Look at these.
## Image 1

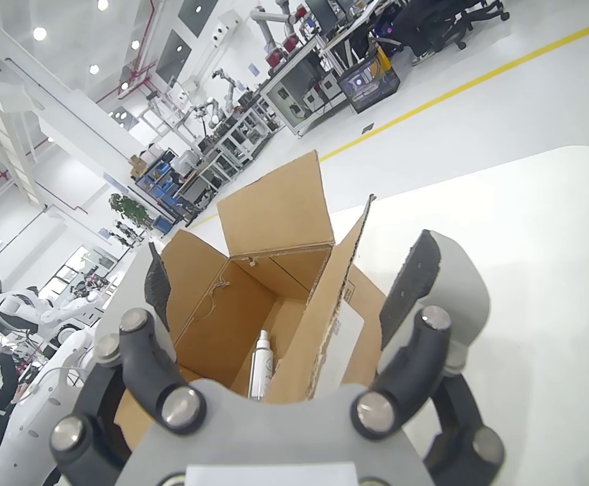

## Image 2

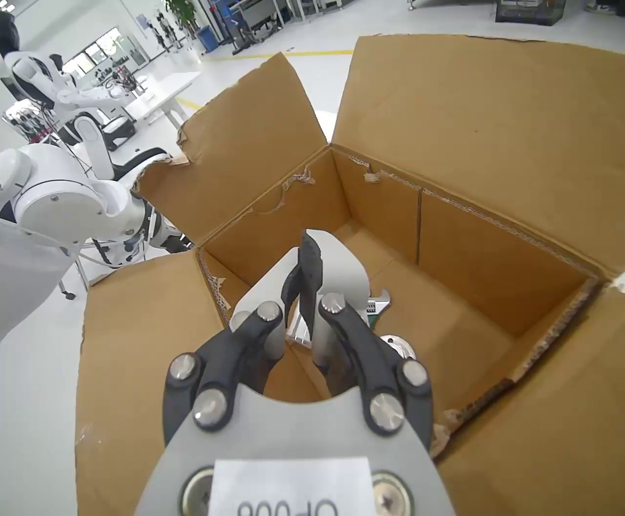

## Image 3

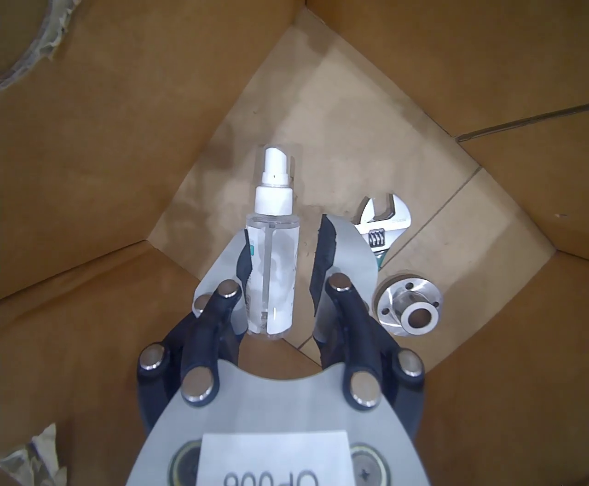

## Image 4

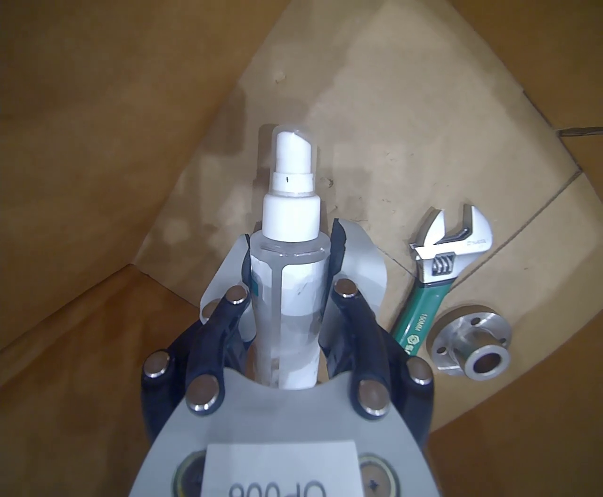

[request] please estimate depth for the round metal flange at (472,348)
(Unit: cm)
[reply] roughly 13.2 cm
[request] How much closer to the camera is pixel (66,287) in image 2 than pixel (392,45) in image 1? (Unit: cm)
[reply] 93.6 cm
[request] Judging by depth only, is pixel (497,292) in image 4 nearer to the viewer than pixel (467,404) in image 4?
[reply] yes
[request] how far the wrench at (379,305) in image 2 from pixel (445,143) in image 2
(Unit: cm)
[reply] roughly 21.3 cm
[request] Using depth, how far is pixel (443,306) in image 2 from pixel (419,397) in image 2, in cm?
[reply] roughly 28.0 cm
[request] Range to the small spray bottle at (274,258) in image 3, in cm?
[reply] roughly 14.6 cm
